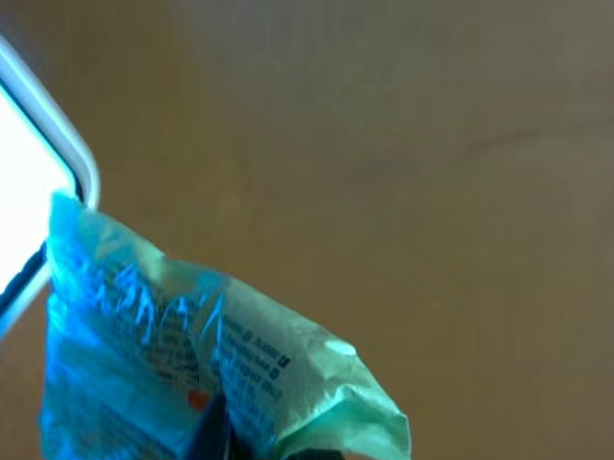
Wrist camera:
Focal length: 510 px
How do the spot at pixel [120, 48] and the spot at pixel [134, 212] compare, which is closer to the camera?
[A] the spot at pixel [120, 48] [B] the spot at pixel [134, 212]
[A] the spot at pixel [120, 48]

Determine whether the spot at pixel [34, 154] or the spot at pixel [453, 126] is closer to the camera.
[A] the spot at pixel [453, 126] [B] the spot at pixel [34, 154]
[B] the spot at pixel [34, 154]

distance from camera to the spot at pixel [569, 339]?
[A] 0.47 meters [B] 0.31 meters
[B] 0.31 meters

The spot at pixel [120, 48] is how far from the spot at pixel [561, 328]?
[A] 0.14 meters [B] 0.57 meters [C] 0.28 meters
[C] 0.28 meters

